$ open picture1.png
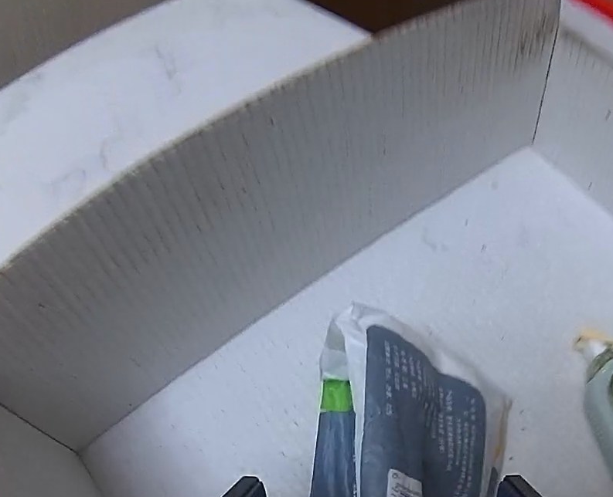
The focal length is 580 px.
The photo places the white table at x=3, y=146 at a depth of 37.9 centimetres.
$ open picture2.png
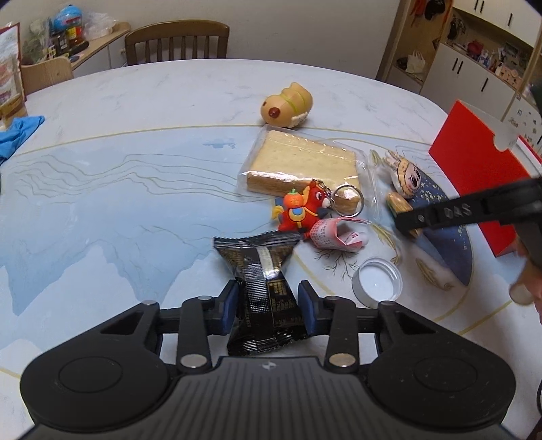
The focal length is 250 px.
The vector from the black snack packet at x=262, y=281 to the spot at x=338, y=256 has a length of 9.1 centimetres.
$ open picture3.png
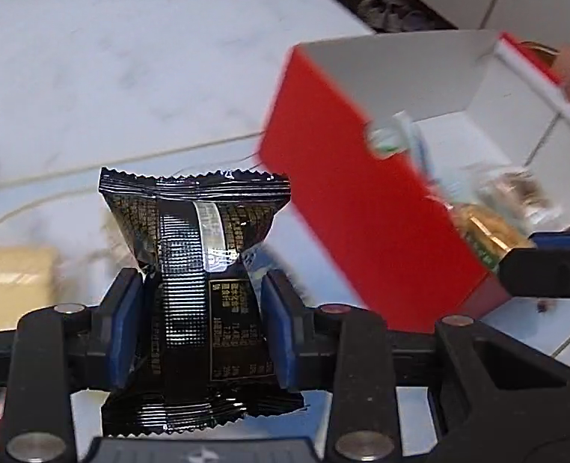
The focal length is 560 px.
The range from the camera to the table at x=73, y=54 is 48.5 centimetres.
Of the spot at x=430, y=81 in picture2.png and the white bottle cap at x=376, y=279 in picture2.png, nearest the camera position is the white bottle cap at x=376, y=279 in picture2.png.
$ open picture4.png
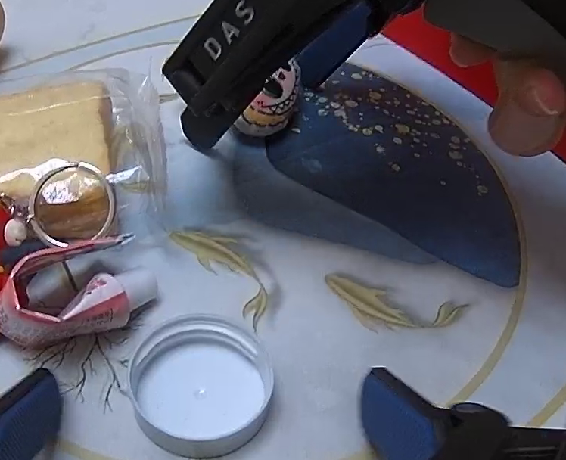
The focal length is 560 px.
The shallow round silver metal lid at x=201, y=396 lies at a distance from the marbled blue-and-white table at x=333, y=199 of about 10.2 centimetres.
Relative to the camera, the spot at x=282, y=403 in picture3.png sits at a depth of 13.8 centimetres.
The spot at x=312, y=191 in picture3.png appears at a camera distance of 41.0 centimetres.
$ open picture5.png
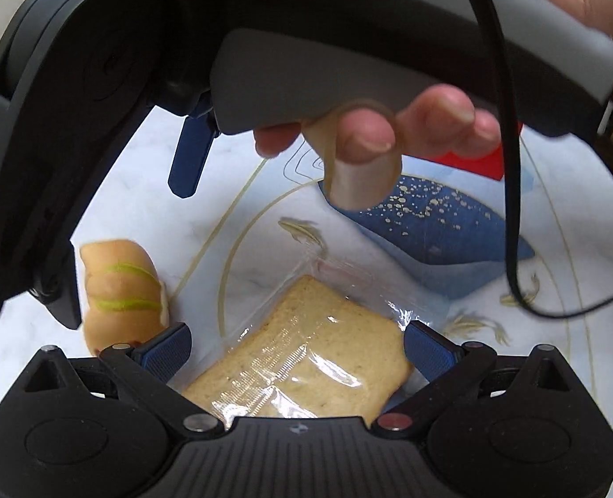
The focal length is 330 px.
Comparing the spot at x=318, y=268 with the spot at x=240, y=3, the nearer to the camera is the spot at x=240, y=3.
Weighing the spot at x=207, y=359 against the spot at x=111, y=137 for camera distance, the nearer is the spot at x=111, y=137.
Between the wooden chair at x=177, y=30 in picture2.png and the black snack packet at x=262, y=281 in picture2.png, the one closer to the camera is the black snack packet.
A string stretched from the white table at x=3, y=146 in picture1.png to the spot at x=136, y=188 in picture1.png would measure 26.9 centimetres.
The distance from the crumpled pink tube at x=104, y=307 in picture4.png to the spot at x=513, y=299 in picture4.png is 14.5 centimetres.
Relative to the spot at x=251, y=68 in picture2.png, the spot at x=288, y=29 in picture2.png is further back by 48.8 centimetres.
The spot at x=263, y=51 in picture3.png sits 57.6 centimetres from the camera.
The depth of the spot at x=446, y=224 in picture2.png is 14.8 centimetres.
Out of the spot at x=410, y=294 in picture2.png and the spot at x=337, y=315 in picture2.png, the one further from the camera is the spot at x=410, y=294 in picture2.png.
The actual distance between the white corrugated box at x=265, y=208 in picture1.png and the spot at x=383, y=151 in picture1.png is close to 5.7 centimetres.
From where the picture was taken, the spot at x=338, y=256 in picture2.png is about 20.6 centimetres away.
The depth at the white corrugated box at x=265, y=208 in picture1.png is 22.0 centimetres.
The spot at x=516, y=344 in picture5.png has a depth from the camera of 17.7 centimetres.
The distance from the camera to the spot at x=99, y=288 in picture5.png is 14.3 centimetres.
